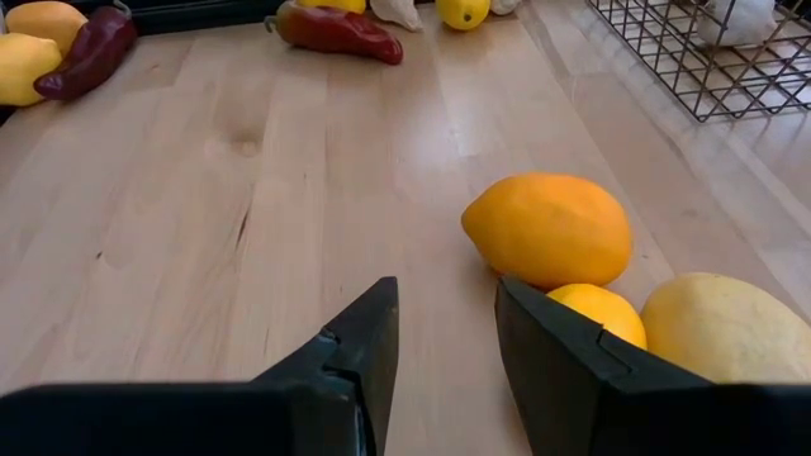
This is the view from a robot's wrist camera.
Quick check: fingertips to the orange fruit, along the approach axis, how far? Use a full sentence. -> The forward offset of the orange fruit from the gripper's fingertips along the gripper's axis is 7.5cm.
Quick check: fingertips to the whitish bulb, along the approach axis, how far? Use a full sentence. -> The forward offset of the whitish bulb from the gripper's fingertips along the gripper's axis is 26.5cm.
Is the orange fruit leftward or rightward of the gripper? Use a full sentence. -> To reach the orange fruit, the hand has to go right.
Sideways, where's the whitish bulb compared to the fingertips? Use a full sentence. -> The horizontal offset in the image from the tool tip to the whitish bulb is 25.3cm right.
